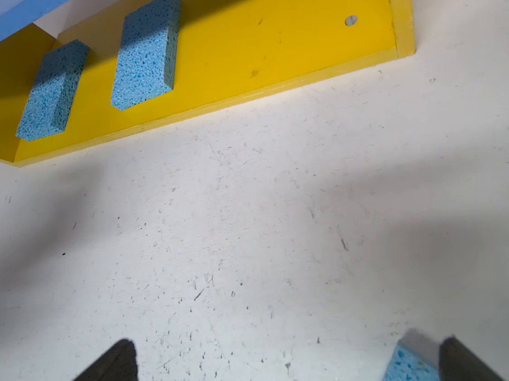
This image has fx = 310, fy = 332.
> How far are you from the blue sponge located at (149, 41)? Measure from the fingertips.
33.7 cm
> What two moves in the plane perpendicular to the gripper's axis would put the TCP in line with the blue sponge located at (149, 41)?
left by 15.2 cm and up by 6.6 cm
